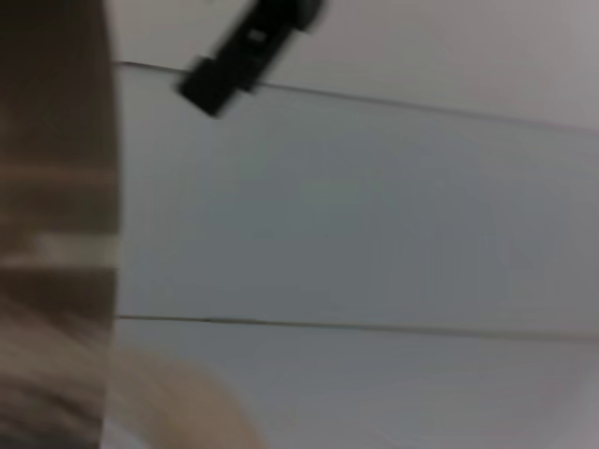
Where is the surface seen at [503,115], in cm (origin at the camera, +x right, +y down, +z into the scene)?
(30.0, -16.8, 86.9)

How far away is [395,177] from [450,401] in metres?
0.302

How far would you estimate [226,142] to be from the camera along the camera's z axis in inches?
27.60

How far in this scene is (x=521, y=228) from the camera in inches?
28.37

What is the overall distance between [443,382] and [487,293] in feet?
0.448

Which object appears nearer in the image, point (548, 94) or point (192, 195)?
point (192, 195)

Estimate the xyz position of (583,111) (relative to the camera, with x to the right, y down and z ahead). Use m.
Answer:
(0.426, -0.175, 0.877)

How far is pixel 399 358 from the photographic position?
55.1cm

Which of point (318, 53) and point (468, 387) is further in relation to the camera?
point (318, 53)

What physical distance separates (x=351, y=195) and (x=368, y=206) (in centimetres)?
2.5

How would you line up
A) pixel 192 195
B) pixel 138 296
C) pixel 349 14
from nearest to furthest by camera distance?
pixel 138 296 < pixel 192 195 < pixel 349 14

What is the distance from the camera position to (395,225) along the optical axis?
67.1cm

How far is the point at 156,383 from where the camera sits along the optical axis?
476 millimetres

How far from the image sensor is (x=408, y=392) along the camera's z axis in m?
0.529

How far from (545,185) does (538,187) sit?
0.013 meters

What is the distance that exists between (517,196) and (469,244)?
133mm

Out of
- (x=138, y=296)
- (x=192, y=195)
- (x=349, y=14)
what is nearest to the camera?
(x=138, y=296)

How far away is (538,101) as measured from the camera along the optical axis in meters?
0.855

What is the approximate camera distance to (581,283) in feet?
2.223

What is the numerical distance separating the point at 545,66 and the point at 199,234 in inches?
22.01

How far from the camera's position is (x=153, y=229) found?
58.4 centimetres

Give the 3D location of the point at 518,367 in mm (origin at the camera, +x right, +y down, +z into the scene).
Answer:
(215, 143, 578)
